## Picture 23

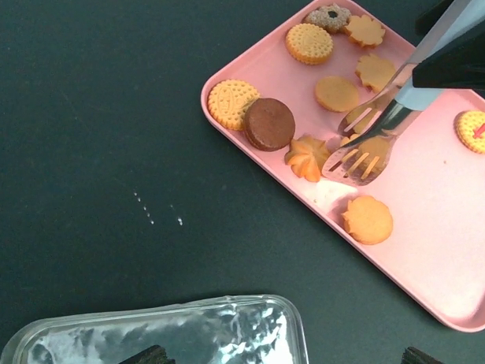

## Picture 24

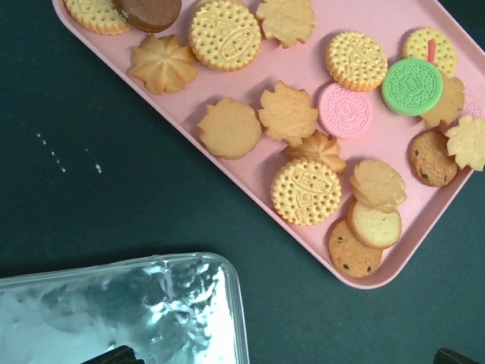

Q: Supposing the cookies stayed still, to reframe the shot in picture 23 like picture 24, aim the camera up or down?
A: Up.
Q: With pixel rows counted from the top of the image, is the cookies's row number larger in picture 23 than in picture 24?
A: No.
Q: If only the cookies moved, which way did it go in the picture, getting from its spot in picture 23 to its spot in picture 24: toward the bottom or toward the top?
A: Toward the bottom.
